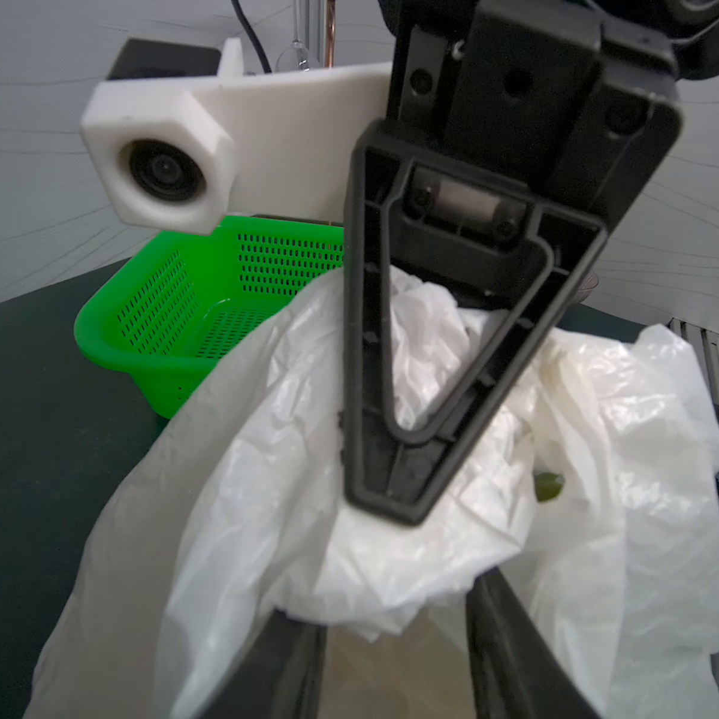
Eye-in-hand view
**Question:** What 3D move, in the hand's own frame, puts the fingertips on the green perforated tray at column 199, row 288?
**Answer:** Left 224 millimetres / down 61 millimetres / forward 371 millimetres.

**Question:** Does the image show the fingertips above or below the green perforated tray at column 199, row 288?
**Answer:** Below.

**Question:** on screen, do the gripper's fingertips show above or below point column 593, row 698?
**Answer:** Above.

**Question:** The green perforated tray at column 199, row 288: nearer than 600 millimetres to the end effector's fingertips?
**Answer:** Yes.

